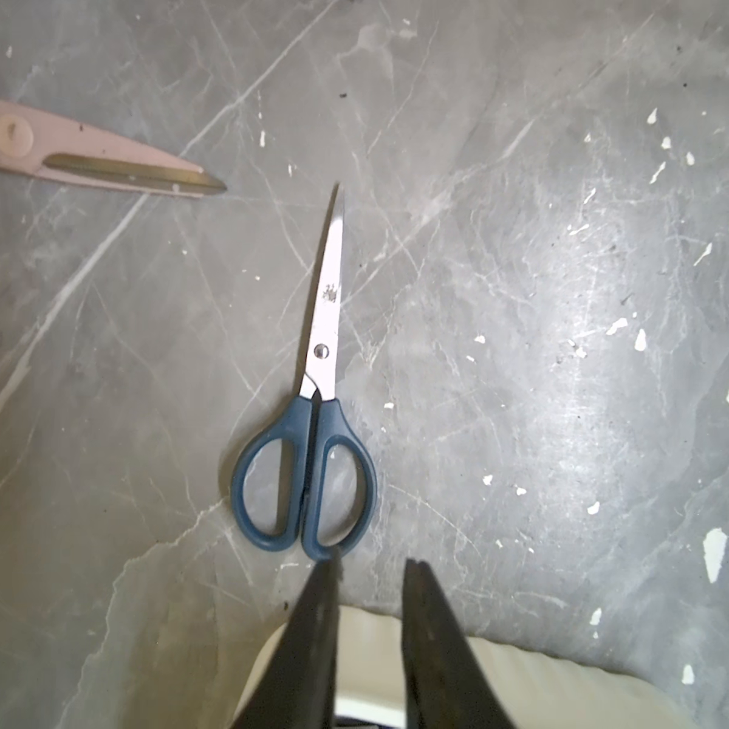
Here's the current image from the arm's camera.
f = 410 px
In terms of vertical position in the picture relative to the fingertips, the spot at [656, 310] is further up.
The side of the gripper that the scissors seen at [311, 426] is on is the left.
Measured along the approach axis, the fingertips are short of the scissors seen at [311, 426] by 0.096 meters.
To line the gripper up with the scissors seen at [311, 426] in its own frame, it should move 0.026 meters to the left and 0.029 meters down.
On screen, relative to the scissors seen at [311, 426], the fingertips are lower.
